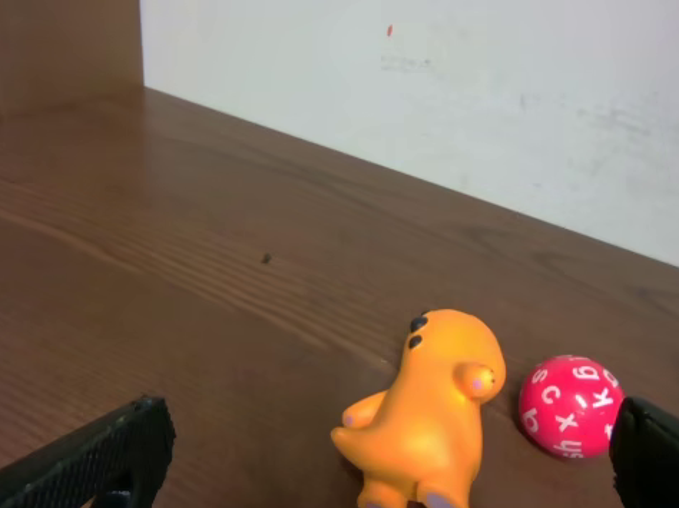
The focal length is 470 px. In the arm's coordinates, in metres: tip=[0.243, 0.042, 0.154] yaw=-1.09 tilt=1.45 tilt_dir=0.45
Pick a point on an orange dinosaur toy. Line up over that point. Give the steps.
Orange dinosaur toy: pixel (433, 408)
Going straight down, the gripper lands: below the image
Gap right in the image ≈ 0.049 m
Gap up in the image ≈ 0.093 m
Image right, in the arm's axes = (cos(yaw), sin(yaw)) = (cos(-1.09), sin(-1.09)) = (0.462, -0.887)
Image up, in the arm's axes = (-sin(yaw), cos(yaw)) = (0.887, 0.462)
Move = gap right × image right + gap up × image up = 0.049 × (0.462, -0.887) + 0.093 × (0.887, 0.462) = (0.105, 0.000) m
Goal = tip + move = (0.243, 0.042) + (0.105, 0.000) = (0.348, 0.042) m
Length of the move = √(0.105² + 0.000²) = 0.105 m
Lined up before the move (within 0.02 m)? 0.105 ≥ 0.02, so no
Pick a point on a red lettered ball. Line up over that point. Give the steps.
Red lettered ball: pixel (573, 405)
Going straight down, the gripper lands: below the image
Gap right in the image ≈ 0.146 m
Gap up in the image ≈ 0.125 m
Image right, in the arm's axes = (cos(yaw), sin(yaw)) = (cos(-1.09), sin(-1.09)) = (0.462, -0.887)
Image up, in the arm's axes = (-sin(yaw), cos(yaw)) = (0.887, 0.462)
Move = gap right × image right + gap up × image up = 0.146 × (0.462, -0.887) + 0.125 × (0.887, 0.462) = (0.178, -0.072) m
Goal = tip + move = (0.243, 0.042) + (0.178, -0.072) = (0.421, -0.030) m
Length of the move = √(0.178² + (-0.072)²) = 0.192 m
Lined up before the move (within 0.02 m)? 0.192 ≥ 0.02, so no
